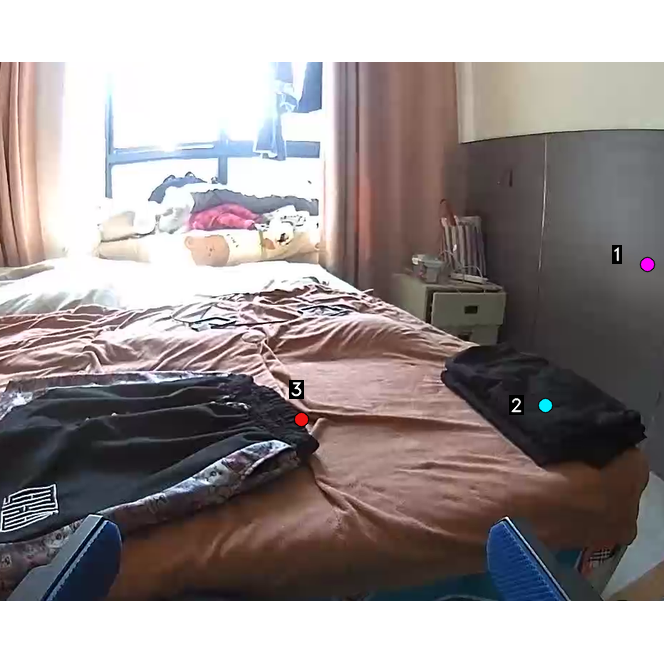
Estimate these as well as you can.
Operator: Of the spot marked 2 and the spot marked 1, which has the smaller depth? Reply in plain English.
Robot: Should be the spot marked 2.
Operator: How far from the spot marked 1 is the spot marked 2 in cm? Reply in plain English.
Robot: Around 102.4 cm.
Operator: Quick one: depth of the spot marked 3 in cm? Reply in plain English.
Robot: About 56.6 cm.
